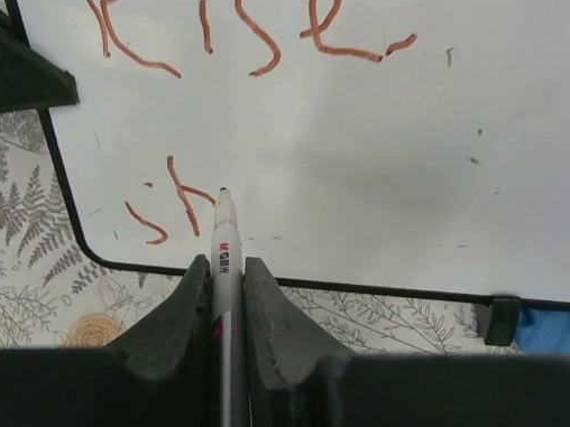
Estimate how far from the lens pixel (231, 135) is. 236 millimetres.
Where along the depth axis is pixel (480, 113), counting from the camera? 217 millimetres.
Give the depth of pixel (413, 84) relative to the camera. 214 millimetres.
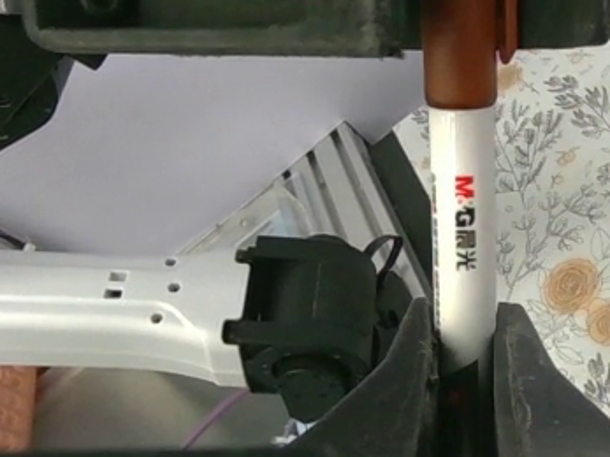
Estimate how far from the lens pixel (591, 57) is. 560 millimetres.
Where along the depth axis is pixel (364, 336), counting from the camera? 415 millimetres.
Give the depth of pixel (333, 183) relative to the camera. 687 millimetres.
